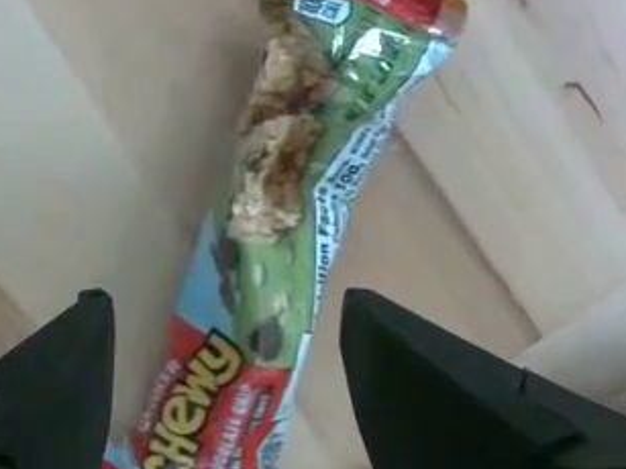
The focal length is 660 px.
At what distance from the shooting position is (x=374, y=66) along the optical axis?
134 mm

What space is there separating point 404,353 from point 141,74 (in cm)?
9.2

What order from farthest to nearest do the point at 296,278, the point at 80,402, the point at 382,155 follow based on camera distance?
1. the point at 382,155
2. the point at 296,278
3. the point at 80,402

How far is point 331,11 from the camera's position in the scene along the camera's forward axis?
0.134 m

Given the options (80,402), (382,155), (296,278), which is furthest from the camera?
(382,155)

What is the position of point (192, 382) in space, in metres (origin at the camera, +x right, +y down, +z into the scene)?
(-0.024, 0.030, 0.133)

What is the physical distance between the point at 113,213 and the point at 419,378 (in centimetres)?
8.8

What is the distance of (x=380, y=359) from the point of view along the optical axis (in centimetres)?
9.6

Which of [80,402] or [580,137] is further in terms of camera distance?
[580,137]

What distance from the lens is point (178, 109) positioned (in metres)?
0.149

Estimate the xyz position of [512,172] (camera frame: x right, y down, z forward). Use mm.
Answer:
(45, -14, 164)

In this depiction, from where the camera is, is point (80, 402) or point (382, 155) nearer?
point (80, 402)

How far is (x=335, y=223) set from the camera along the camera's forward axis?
14.4cm

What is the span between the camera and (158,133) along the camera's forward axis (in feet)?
0.488

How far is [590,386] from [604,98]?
67 millimetres

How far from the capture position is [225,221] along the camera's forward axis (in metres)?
0.130

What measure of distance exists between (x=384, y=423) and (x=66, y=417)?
44mm

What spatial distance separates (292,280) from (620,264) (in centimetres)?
8.3

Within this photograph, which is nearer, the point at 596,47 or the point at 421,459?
the point at 421,459

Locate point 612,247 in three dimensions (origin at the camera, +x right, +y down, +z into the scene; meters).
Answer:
(0.068, 0.003, 0.170)

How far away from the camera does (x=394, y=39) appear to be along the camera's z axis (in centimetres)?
13.6

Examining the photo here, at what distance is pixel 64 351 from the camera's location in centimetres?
7.7

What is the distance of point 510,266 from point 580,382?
32 millimetres
